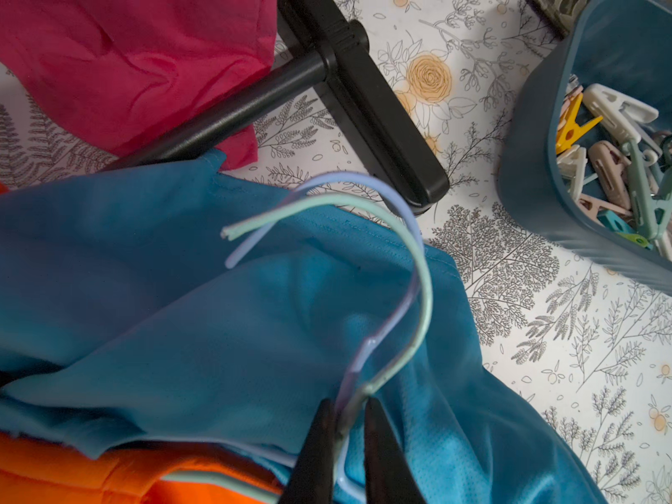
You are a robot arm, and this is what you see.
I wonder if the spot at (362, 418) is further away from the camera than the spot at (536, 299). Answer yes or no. No
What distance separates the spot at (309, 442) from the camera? The spot at (309, 442) sits about 7.4 cm away.
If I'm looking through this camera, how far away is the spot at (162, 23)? Approximately 15.4 cm.
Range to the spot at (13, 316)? 9.6 cm, roughly.
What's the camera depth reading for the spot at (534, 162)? About 18.0 cm.
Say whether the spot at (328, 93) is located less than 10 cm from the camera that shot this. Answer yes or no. No
